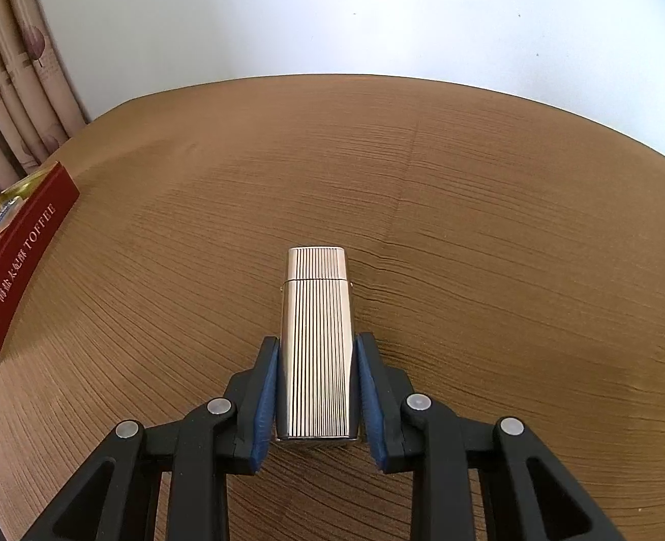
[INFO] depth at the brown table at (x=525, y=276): 16.1 centimeters
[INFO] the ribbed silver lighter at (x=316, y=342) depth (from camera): 11.2 centimeters
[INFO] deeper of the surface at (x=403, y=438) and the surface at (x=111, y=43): the surface at (x=111, y=43)
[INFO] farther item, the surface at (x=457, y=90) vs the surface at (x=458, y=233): the surface at (x=457, y=90)
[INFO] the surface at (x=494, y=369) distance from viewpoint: 13.3 centimeters
